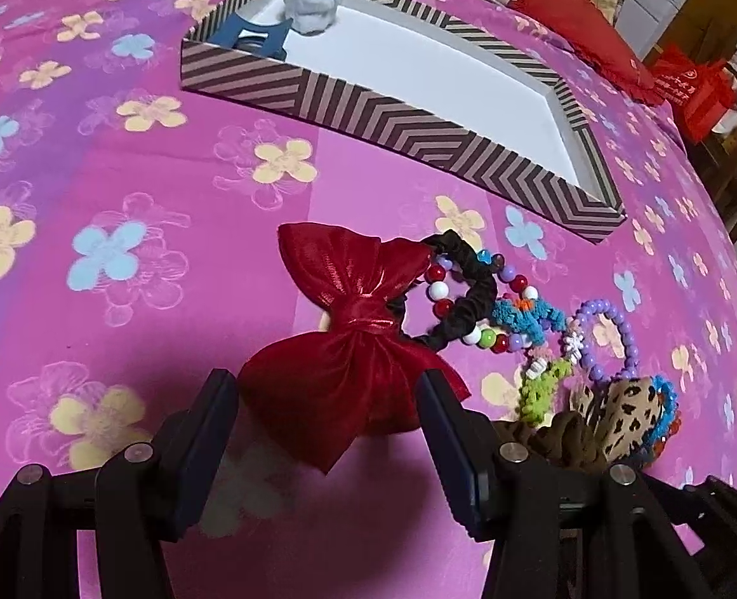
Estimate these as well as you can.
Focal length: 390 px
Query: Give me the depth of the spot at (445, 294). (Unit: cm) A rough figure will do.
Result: 19 cm.
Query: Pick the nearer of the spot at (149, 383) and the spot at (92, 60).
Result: The spot at (149, 383).
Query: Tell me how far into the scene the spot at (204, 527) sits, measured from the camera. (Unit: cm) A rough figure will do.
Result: 11 cm.
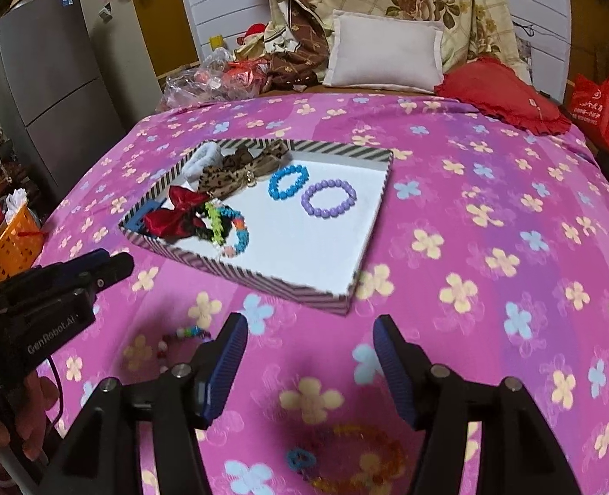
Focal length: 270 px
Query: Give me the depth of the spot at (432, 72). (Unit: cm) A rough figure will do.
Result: 64 cm.
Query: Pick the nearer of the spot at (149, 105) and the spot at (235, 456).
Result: The spot at (235, 456).
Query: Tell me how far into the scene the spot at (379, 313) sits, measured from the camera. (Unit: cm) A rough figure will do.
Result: 22 cm.
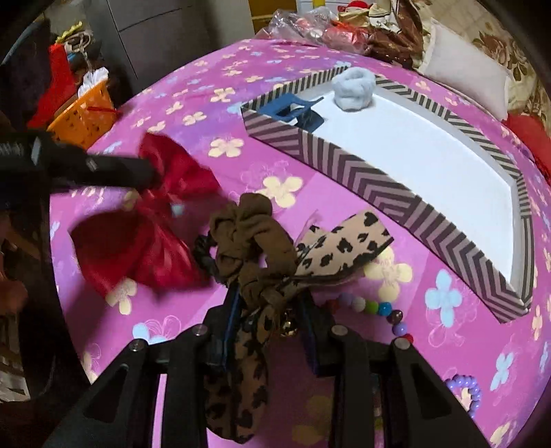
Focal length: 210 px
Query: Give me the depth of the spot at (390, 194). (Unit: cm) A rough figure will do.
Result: 13 cm.
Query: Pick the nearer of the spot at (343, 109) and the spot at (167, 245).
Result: The spot at (167, 245).
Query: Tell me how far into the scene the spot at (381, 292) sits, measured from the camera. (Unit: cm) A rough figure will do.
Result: 12 cm.
